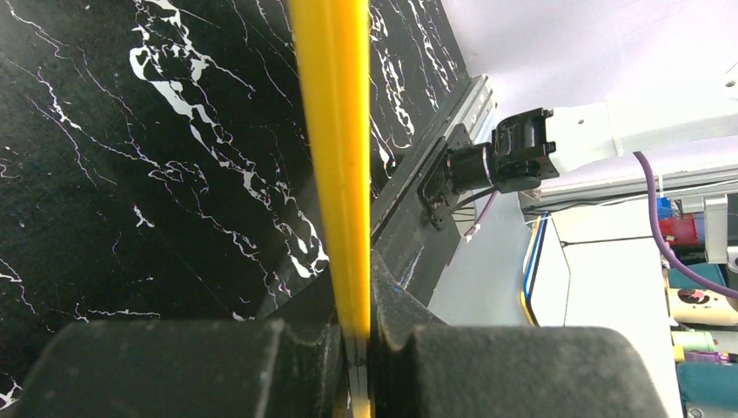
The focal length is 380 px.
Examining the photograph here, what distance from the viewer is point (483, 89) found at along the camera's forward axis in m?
0.72

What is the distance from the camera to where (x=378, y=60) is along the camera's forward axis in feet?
1.47

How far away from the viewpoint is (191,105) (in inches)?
10.06

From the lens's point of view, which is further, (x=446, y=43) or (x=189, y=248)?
(x=446, y=43)

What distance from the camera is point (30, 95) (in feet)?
0.62

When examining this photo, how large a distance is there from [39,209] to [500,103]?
750mm

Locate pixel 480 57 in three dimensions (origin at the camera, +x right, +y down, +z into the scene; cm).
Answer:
(22.5, -29.5, 71.0)

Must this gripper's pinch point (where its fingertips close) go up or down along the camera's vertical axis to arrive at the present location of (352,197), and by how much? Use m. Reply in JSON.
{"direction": "up", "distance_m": 0.020}

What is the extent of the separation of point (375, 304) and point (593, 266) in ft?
10.68

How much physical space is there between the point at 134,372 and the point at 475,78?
777mm

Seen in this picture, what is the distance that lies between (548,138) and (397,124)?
0.18m

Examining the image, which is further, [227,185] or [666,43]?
[666,43]

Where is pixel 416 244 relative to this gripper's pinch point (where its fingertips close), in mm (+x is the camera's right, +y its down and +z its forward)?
(68, 21, 309)

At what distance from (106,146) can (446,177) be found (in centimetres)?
41.0

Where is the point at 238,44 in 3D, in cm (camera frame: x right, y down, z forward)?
(-9.6, -13.1, 29.3)

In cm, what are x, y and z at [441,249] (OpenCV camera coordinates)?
(10.6, 4.9, 50.5)

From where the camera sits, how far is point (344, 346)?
83 millimetres

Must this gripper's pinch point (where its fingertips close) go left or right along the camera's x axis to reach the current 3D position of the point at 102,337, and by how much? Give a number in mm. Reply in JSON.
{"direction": "left", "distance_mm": 20}

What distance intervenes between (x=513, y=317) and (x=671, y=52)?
19.76 inches

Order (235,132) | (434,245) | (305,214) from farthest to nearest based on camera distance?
(434,245)
(305,214)
(235,132)

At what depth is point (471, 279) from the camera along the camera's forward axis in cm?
57.0

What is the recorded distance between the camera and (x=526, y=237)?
82.0 cm

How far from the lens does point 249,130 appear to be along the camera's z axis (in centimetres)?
29.0

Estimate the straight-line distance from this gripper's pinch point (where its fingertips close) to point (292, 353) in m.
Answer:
0.11

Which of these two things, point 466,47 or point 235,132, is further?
point 466,47

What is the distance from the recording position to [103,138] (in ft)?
0.69

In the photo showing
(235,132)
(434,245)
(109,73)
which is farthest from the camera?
(434,245)
